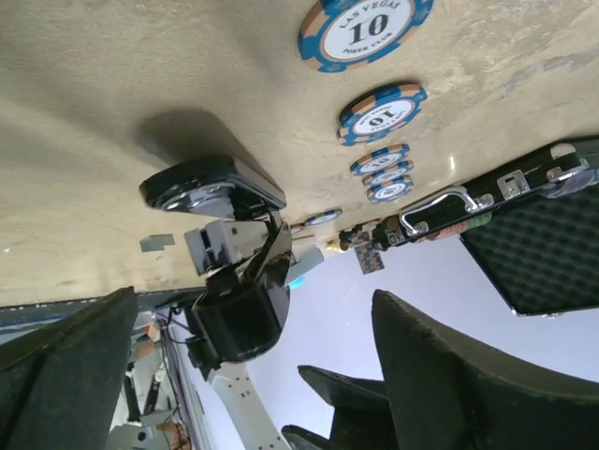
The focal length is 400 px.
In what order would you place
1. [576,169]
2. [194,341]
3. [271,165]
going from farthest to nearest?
[194,341], [576,169], [271,165]

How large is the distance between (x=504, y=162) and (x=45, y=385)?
46.0cm

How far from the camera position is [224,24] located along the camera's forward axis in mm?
100

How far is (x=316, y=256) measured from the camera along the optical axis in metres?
0.51

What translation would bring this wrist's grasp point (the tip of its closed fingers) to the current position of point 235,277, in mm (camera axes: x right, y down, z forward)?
(-7, -6, -2)

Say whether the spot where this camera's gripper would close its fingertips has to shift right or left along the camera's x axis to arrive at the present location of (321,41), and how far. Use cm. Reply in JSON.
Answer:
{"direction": "right", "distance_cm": 2.3}

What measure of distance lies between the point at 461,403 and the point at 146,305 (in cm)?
62.6

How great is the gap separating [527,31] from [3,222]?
0.23 meters

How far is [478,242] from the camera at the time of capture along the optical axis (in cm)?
75.1

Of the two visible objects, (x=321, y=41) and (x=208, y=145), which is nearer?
(x=321, y=41)

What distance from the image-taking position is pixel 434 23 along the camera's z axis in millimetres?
132

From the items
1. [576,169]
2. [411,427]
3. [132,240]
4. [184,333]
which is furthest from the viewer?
[184,333]

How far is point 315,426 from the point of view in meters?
0.97

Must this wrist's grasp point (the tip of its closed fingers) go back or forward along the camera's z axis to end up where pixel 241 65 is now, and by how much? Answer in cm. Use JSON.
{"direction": "back", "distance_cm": 2.9}

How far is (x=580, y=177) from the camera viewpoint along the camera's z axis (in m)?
0.43

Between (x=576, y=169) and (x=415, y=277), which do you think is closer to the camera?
(x=576, y=169)

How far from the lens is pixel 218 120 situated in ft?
0.48

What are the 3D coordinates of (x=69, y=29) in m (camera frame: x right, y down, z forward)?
(-0.050, -0.043, 0.084)

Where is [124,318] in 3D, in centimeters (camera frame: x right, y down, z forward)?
(-5.8, 3.1, 12.9)

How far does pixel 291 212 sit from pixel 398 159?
10.3cm

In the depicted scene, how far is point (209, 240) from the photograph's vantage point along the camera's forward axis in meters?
0.15

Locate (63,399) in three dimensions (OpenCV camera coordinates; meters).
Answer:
(-0.056, 0.041, 0.090)

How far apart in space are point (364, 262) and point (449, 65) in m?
0.56

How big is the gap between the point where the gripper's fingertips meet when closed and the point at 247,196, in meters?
0.04

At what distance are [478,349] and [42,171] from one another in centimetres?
14.8

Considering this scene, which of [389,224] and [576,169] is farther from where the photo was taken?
[389,224]

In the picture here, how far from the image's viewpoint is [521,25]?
15.3cm
